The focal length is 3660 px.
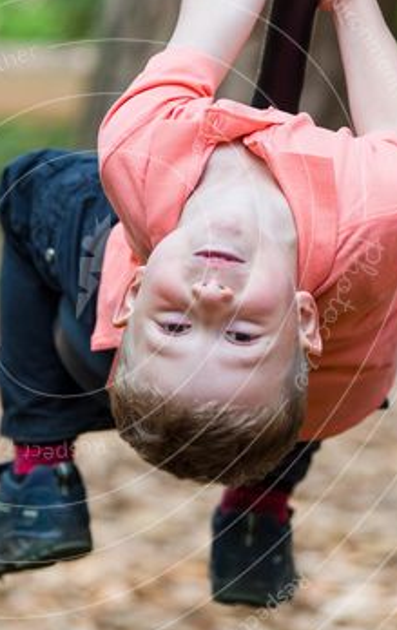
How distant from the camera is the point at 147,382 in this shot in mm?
4227

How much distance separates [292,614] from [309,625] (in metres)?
0.11

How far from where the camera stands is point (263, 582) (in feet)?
17.9

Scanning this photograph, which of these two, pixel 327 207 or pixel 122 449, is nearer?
pixel 327 207

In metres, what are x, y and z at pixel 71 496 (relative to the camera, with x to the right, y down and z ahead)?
(-0.18, 0.26, 5.27)

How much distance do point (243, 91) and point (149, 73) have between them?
2528 mm

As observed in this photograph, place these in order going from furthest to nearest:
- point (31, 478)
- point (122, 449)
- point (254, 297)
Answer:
point (122, 449) > point (31, 478) > point (254, 297)

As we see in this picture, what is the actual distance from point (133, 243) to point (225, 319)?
0.27 m

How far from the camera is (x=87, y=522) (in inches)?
209

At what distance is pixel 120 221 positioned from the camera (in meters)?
4.46

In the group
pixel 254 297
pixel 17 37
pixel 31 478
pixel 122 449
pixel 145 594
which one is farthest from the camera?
pixel 17 37

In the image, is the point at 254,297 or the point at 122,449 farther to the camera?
the point at 122,449

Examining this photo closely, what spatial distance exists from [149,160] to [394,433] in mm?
5500

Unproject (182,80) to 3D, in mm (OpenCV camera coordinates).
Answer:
(-20, -281, 4388)

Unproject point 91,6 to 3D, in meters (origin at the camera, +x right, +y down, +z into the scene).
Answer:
(-0.40, -1.15, 13.60)

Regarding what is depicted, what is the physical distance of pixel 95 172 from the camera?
5.17 meters

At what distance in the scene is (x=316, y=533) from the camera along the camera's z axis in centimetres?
846

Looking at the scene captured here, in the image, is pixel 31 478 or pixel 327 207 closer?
pixel 327 207

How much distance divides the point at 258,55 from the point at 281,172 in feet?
8.89

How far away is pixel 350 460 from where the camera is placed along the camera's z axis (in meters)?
9.33

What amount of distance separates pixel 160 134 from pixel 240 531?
1.36 metres

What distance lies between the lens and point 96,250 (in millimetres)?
4940

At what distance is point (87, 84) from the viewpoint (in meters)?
9.16
